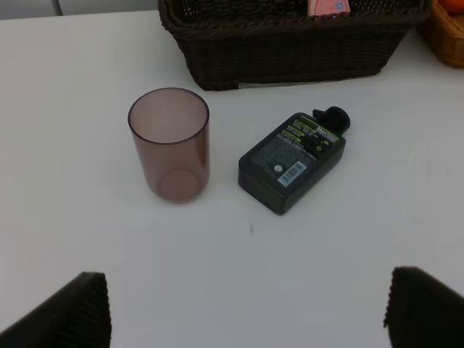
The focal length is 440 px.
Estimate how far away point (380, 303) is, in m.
0.38
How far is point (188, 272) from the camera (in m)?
0.39
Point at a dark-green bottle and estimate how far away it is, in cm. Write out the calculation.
Pixel: (291, 161)
Endpoints: (274, 130), (321, 178)
Size in the image = sqrt((321 - 274)**2 + (178 - 130)**2) = 67 px
Real size ~ 7.0 cm
Distance = focal length * real size / size in the image = 440 * 7.0 / 67 = 46.0 cm
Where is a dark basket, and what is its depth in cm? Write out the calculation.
Pixel: (290, 51)
Endpoints: (177, 45), (398, 45)
Size in the image = 398 - 177 = 221 px
Real size ~ 25.3 cm
Distance = focal length * real size / size in the image = 440 * 25.3 / 221 = 50.4 cm
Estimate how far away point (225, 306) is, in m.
0.38
